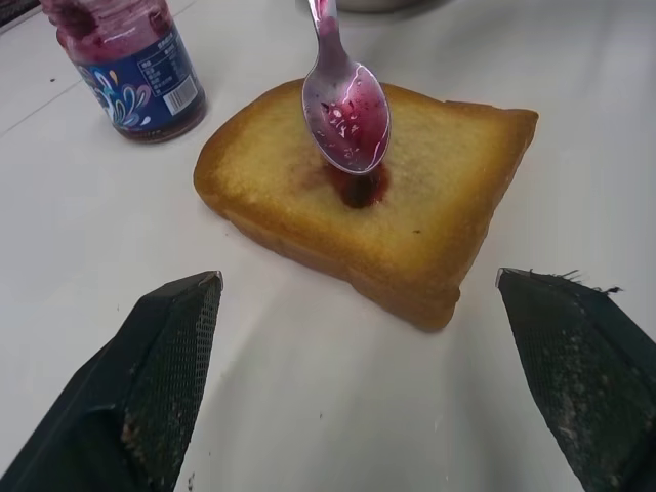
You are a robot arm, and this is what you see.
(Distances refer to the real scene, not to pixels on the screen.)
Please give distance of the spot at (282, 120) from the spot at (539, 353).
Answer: 158 mm
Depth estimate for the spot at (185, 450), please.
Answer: 77 mm
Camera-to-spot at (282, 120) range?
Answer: 200 mm
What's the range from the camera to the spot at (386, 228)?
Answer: 149 mm
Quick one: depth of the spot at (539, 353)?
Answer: 84 mm
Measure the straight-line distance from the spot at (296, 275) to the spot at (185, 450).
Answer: 93 mm
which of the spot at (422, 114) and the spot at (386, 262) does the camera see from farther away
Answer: the spot at (422, 114)
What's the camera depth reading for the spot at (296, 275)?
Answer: 165 mm
